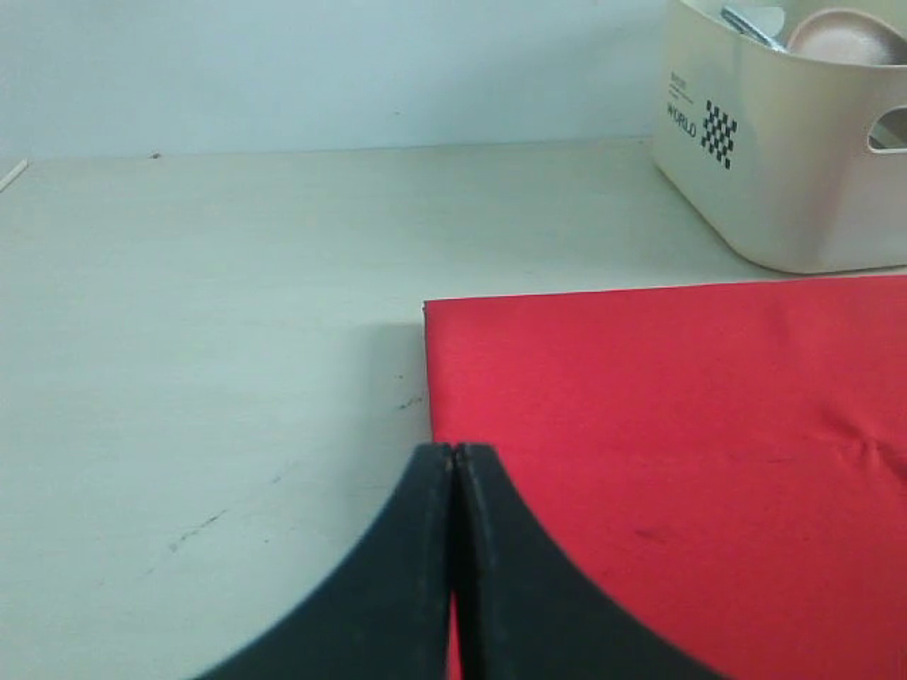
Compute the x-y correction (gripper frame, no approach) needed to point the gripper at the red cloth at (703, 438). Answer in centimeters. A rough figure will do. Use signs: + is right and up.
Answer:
12, -11
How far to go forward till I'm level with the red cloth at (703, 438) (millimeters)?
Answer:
197
